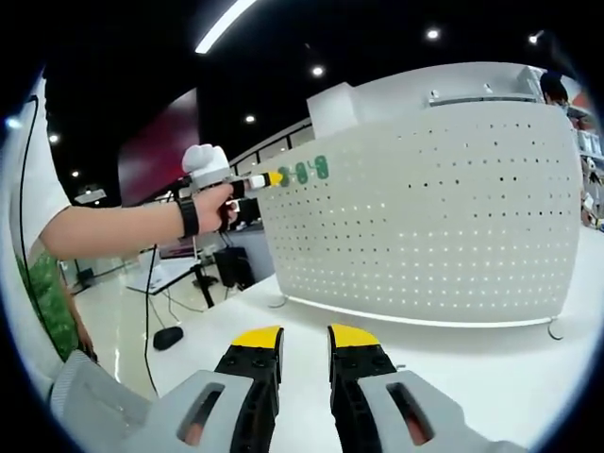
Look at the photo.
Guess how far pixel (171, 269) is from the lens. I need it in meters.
0.68
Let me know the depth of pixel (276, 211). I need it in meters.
0.48
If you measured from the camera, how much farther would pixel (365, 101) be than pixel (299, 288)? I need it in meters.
1.85
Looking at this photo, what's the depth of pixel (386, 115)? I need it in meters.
2.24
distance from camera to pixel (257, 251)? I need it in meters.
2.46
